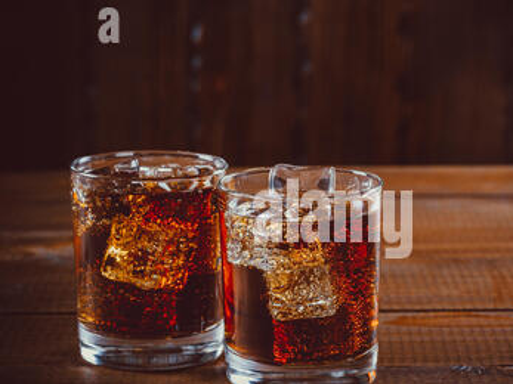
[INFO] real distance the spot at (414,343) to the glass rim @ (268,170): 12.1 centimetres
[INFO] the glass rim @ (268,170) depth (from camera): 70.5 centimetres
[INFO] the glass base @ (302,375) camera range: 65.5 centimetres
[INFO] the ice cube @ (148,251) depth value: 68.2 centimetres
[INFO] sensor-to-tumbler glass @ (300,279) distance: 65.5 centimetres
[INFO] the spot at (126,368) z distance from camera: 69.0 centimetres
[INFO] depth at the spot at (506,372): 69.4 centimetres
